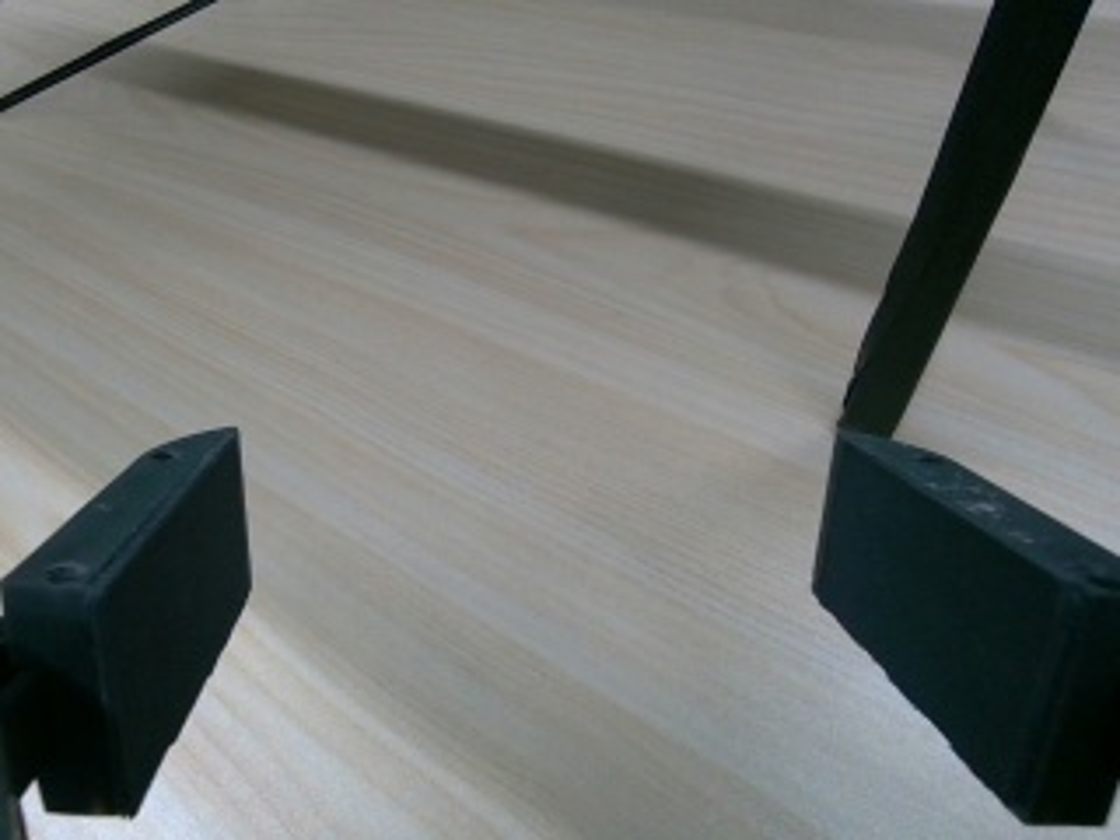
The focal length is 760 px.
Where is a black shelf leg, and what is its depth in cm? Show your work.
Location: (953, 211)
Endpoints: (924, 195), (992, 224)
Size in the image = sqrt((992 - 924)^2 + (224 - 195)^2) = 74 px
True size: about 1.8 cm
Distance = focal length * true size / size in the image = 760 * 1.8 / 74 = 18.5 cm
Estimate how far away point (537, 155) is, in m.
0.424
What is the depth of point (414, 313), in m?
0.340
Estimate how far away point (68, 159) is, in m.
0.488
